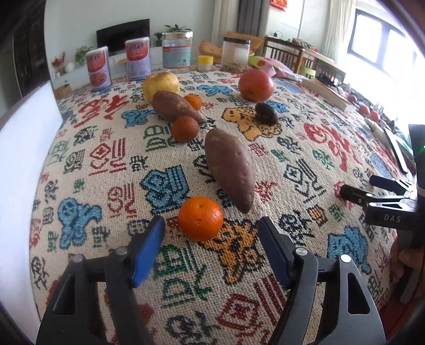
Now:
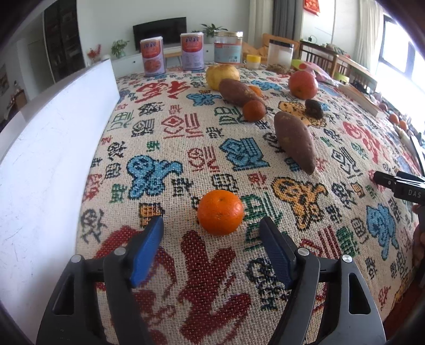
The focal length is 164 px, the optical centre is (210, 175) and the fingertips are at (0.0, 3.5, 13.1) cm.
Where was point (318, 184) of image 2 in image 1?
[259, 220]
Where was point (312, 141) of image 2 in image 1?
[255, 163]
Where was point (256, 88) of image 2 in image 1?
[196, 97]
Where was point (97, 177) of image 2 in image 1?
[37, 222]
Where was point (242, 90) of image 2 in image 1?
[174, 104]
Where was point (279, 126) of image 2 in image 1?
[208, 151]
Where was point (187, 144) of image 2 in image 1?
[108, 182]
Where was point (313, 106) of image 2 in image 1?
[264, 111]
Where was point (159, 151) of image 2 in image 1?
[83, 193]
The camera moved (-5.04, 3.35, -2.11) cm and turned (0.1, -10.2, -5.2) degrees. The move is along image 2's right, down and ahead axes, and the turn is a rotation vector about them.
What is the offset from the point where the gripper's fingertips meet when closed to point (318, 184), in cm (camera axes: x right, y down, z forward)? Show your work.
Same point in image 1: (259, 220)
Lens distortion: large, but it mostly cancels out here
Without the rotation = (259, 220) rotated by (-0.1, 10.2, 5.2) degrees = (288, 229)
Parallax in y = 229 - 184 = 45 px
Pixels from centre = 229 - 175 = 54 px
Depth = (focal length × move down - pixels from centre × move ahead) / parallax = (164 × 3.35 - 54 × (-2.11)) / 45 = (549.4 - (-113.94)) / 45 = 663.34 / 45 = 14.7 cm
Right of the camera ≈ 11.5 cm
Down from the camera ≈ 1.0 cm
Offset = (right, down, depth) - fingertips = (11.5, 1.0, 14.7) - (0.0, 3.5, 13.1) = (11.5, -2.5, 1.6) cm
Between the fingers? no
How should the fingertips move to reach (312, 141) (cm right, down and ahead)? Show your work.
Same point in image 1: (255, 163)
Lens distortion: too large to triangulate
Depth by eye ≈ 14.1 cm
Right of the camera ≈ 10.4 cm
Down from the camera ≈ -3.5 cm
Offset = (right, down, depth) - fingertips = (10.4, -3.5, 14.1) - (0.0, 3.5, 13.1) = (10.4, -7.0, 1.0) cm
Between the fingers? no
